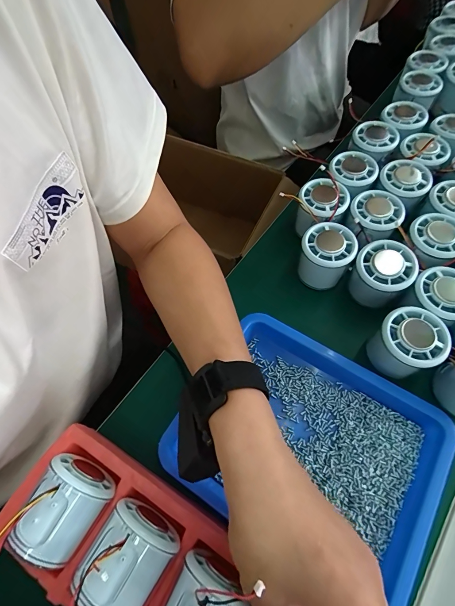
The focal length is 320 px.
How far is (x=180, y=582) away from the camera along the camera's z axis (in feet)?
0.696

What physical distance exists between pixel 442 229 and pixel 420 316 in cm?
11.0

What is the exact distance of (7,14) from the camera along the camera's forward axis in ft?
0.459

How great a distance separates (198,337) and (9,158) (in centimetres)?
16.1

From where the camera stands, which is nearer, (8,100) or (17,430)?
(8,100)

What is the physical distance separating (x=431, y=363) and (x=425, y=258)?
116 mm

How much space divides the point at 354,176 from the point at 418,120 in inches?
5.08

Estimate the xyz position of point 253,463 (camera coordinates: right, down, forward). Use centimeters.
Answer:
(1.6, 9.5, 18.7)

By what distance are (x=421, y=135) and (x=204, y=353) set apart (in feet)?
1.280

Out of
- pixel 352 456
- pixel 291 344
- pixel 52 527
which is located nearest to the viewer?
pixel 52 527

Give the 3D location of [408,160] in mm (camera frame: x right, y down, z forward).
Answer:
(215, -169, 375)

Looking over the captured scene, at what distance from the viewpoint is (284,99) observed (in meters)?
0.582

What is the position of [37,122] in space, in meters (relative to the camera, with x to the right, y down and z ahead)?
(-0.100, -0.095, 0.167)

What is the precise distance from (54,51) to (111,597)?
1.068 feet

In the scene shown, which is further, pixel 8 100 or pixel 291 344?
pixel 291 344

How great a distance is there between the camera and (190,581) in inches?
8.21

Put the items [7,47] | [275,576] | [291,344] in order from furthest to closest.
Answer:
1. [291,344]
2. [275,576]
3. [7,47]

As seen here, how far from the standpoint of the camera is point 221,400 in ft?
0.693

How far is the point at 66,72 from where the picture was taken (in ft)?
0.568

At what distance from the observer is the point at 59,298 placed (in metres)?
0.233

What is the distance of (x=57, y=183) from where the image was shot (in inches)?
7.53

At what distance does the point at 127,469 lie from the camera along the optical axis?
26.1 cm
